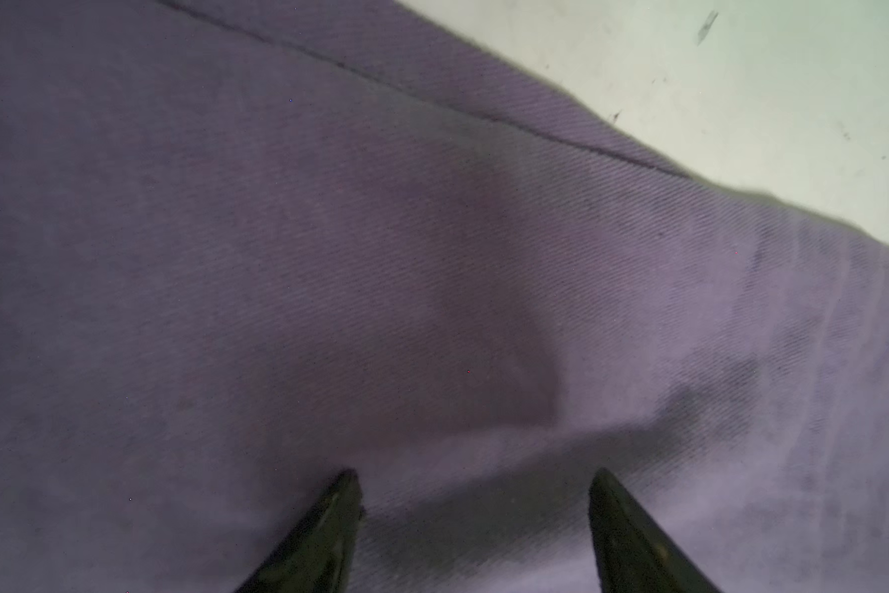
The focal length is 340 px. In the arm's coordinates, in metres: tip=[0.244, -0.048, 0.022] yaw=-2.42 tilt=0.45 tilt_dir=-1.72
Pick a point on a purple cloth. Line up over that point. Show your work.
Purple cloth: pixel (335, 254)
Going straight down, the gripper lands at: (463, 466)
Error right in the picture ~ -0.032 m
Error up in the picture ~ 0.061 m
Picture right, in the arm's axes = (cos(yaw), sin(yaw)) = (cos(-2.42), sin(-2.42)) = (-0.751, -0.661)
Picture up, in the arm's axes = (-sin(yaw), cos(yaw)) = (0.661, -0.751)
Move = error right * picture right + error up * picture up = -0.032 * (-0.751, -0.661) + 0.061 * (0.661, -0.751) = (0.064, -0.025) m
Target = tip + move = (0.244, -0.048) + (0.064, -0.025) = (0.308, -0.073) m
Length of the move = sqrt(0.064**2 + (-0.025)**2) = 0.069 m
Lined up before the move (within 0.02 m)? 0.069 >= 0.02, so no
